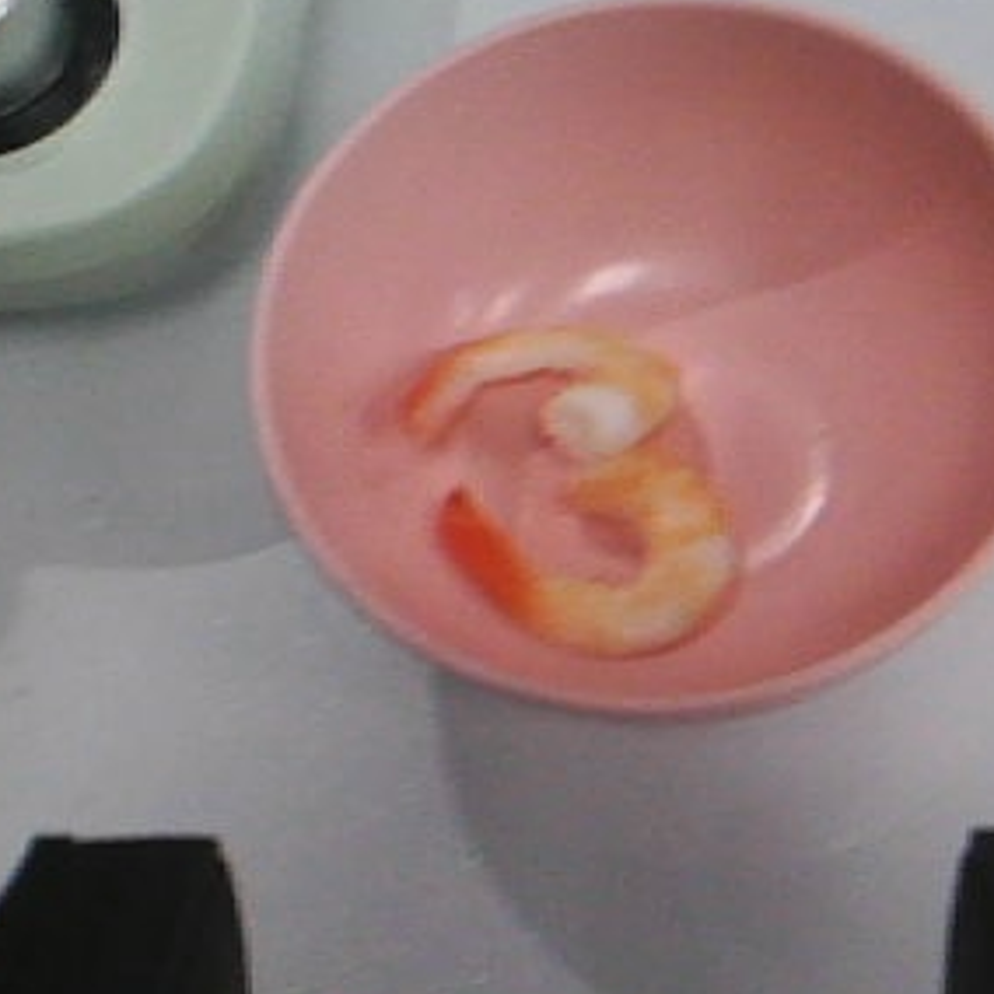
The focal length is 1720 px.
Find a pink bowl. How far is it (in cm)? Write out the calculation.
Position in the image: (915, 222)
Edge pixels: (659, 1), (659, 712)
Span in the image = 712 - 1 = 711 px
True span ≈ 12.6 cm
Depth = focal length * true span / span in the image = 1720 * 12.6 / 711 = 30.5 cm
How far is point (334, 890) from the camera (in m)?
0.31
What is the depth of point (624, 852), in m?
0.31
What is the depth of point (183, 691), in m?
0.33
